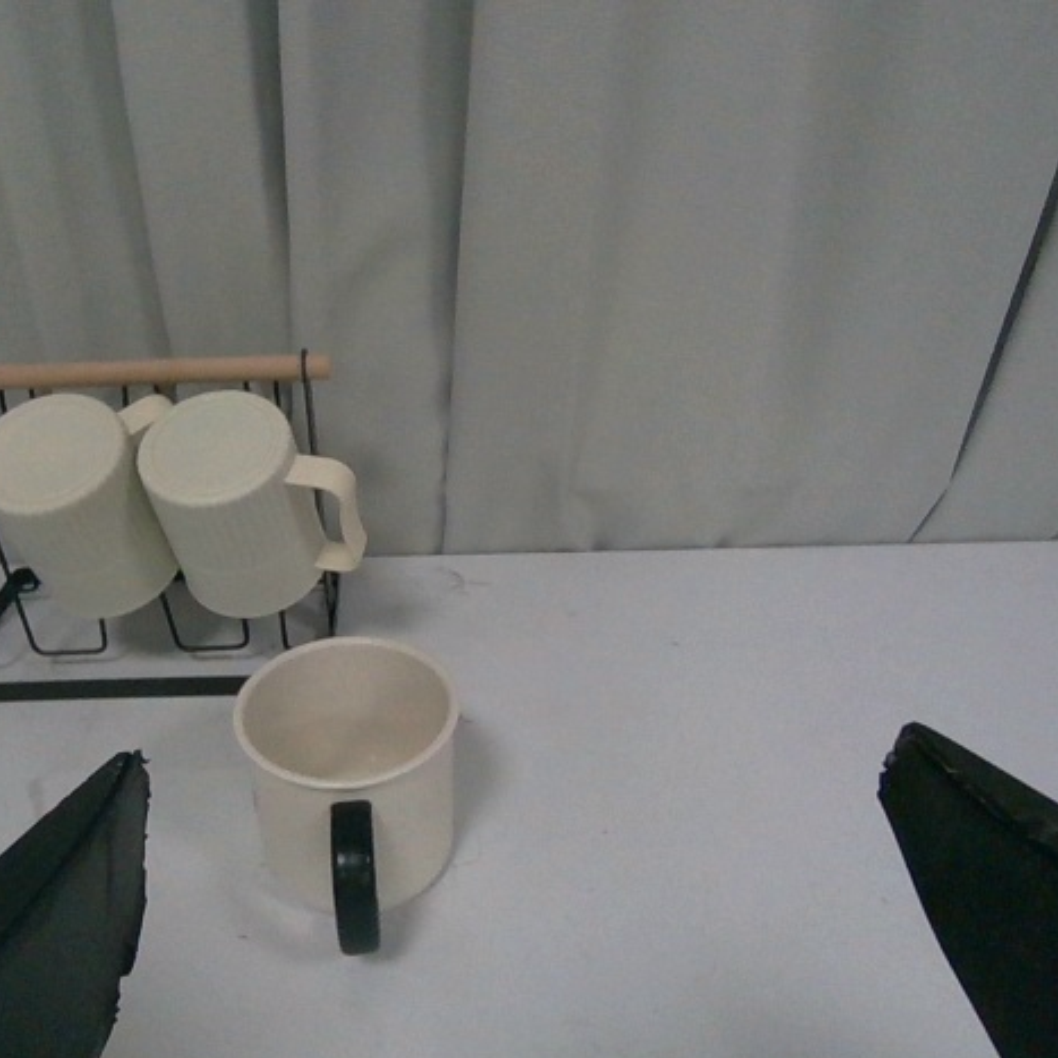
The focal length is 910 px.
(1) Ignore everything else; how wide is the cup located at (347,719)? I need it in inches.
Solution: 3.2 inches
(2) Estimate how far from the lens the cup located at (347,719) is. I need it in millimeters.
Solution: 442 millimeters
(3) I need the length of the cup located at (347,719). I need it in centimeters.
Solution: 11.9 centimeters
